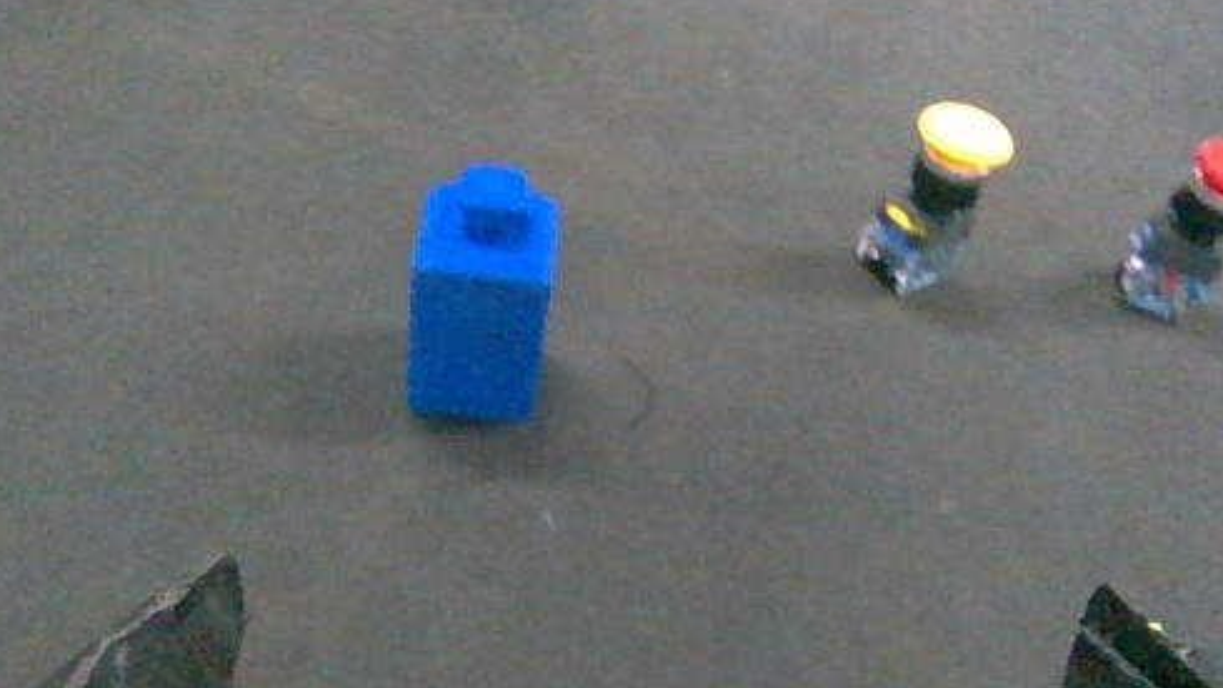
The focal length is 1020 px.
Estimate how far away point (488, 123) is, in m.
0.524
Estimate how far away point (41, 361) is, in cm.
36.9
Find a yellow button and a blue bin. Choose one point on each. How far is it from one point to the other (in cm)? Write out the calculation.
Yellow button: pixel (966, 138), depth ≈ 41.9 cm
Blue bin: pixel (488, 233), depth ≈ 33.4 cm
Gap across the image ≈ 19.8 cm
Depth gap = 41.9 − 33.4 = 8.5 cm
Straight-line distance = √(gap across the image² + depth gap²) = √(19.8² + 8.5²) = 21.5 cm
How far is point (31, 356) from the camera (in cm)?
37.0
